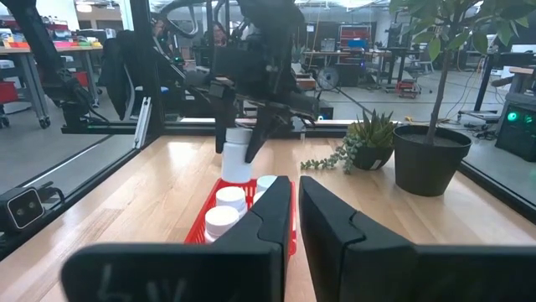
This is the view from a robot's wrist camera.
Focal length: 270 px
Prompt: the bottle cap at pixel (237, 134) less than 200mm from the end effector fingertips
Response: no

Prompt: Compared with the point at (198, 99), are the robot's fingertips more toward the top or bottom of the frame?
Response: bottom

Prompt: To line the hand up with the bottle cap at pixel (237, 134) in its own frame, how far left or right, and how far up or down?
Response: left 49mm; down 48mm

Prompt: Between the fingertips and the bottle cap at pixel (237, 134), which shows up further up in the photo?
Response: the bottle cap at pixel (237, 134)

